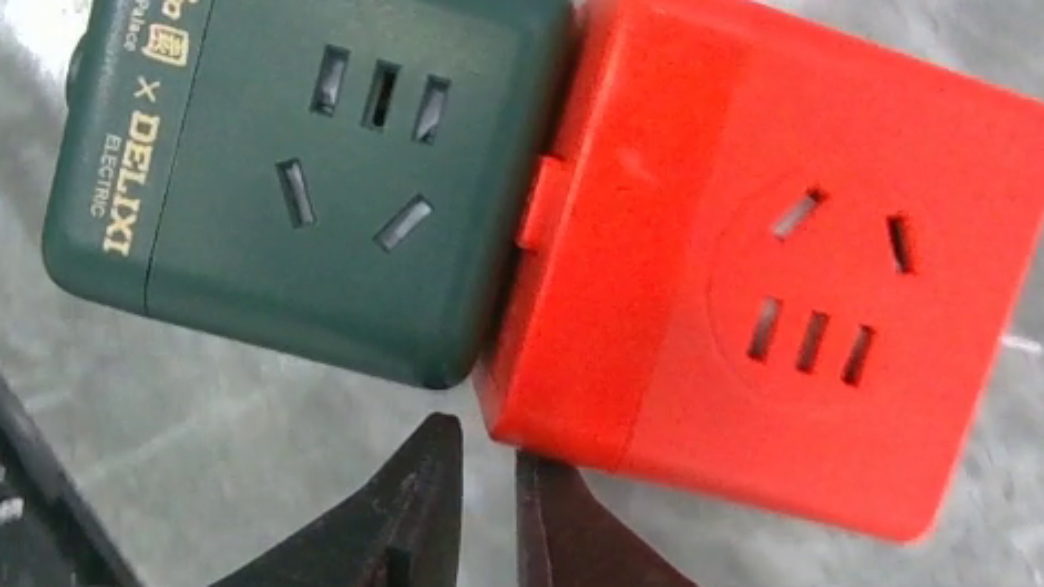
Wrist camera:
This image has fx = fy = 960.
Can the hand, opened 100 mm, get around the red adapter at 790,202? Yes
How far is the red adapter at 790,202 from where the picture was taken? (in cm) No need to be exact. About 11 cm from the camera.
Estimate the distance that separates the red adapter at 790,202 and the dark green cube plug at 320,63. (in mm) About 58 mm, straight-line.
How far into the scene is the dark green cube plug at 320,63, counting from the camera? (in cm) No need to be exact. It's about 11 cm away.
